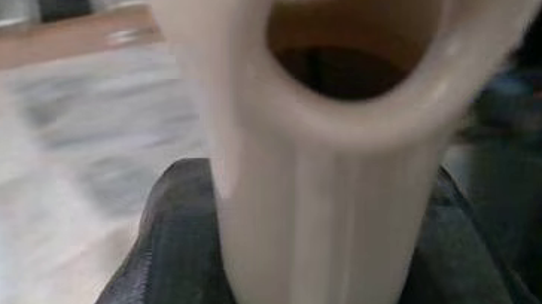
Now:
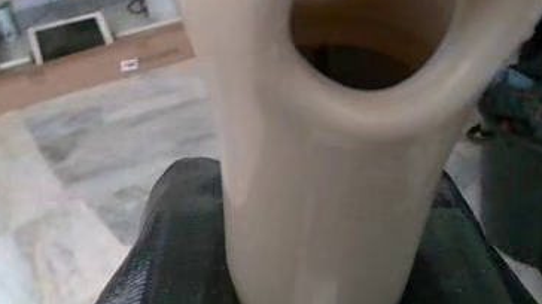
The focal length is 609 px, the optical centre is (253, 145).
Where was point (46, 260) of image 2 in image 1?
[21, 221]
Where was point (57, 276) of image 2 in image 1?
[30, 238]
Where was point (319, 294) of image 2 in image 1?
moved
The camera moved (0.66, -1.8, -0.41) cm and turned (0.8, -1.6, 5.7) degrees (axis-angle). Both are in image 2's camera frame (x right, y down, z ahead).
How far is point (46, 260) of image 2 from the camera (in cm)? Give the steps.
Match in image 1: (21, 221)
Lens distortion: small
With the camera's turn undone = (21, 221) rotated by (-0.8, 1.6, -5.7) degrees = (49, 251)
Disparity in y = 251 − 260 = -9 px, too small to triangulate
Estimated depth ≈ 121.4 cm
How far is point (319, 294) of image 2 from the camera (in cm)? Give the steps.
Match in image 1: it moved, so can't triangulate
Estimated depth ≈ 6.3 cm
